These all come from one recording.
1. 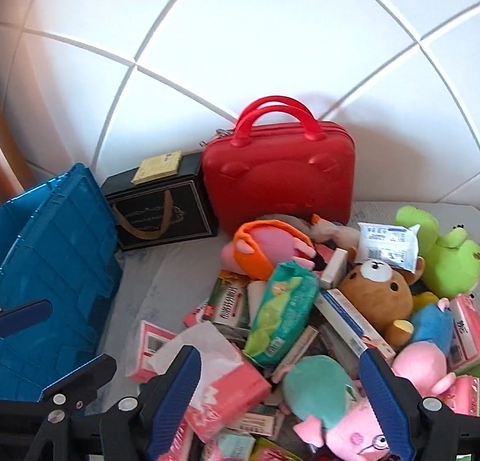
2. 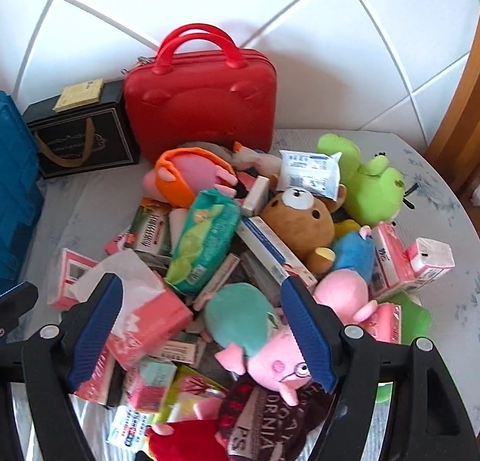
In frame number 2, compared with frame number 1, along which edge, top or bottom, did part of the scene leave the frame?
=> top
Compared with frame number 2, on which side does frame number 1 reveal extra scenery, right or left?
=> left
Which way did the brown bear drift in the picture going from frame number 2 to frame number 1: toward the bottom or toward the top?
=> toward the bottom
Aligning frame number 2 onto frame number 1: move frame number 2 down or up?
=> down
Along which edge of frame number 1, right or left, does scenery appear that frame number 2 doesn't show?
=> left
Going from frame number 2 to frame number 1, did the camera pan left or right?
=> left
